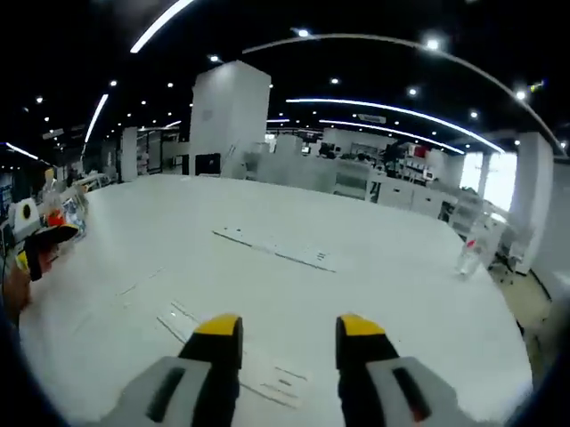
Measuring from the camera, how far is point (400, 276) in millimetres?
302

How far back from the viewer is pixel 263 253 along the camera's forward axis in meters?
0.356

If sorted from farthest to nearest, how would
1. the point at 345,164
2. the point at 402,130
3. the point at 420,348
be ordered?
the point at 402,130 > the point at 345,164 > the point at 420,348

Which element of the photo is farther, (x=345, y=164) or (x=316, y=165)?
(x=345, y=164)

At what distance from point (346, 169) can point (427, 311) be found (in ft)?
6.261

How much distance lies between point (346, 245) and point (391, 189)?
1779 mm

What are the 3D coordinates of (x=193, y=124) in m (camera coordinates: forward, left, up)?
(2.573, 1.607, 1.792)

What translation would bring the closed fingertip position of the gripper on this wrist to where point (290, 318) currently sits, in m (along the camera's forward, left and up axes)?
(0.086, 0.007, -0.057)

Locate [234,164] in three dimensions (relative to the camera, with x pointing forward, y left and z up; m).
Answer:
(2.512, 0.753, 0.918)

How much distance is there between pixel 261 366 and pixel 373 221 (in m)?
0.535

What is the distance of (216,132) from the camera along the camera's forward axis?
2.441m

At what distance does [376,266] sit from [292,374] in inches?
10.36

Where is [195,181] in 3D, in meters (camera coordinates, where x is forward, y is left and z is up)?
(1.047, 0.572, 0.293)

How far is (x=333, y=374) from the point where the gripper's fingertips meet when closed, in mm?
99

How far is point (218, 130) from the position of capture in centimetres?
241.7

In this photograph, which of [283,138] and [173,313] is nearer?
[173,313]

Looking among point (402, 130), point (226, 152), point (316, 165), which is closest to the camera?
point (316, 165)

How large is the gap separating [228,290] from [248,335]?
8.5 cm

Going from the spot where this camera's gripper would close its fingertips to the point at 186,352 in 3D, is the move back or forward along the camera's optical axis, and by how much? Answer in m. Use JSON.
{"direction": "back", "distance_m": 0.066}

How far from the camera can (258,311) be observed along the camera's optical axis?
219 millimetres

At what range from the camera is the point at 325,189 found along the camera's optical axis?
3.423ft

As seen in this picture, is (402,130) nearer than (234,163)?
No

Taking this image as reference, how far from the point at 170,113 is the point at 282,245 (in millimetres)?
5748

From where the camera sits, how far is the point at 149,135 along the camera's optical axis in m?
3.599

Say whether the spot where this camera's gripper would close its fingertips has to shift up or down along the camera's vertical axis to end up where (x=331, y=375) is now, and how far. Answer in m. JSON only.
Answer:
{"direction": "down", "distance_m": 0.092}

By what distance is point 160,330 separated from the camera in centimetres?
16.1

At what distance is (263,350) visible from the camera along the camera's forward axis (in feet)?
0.544
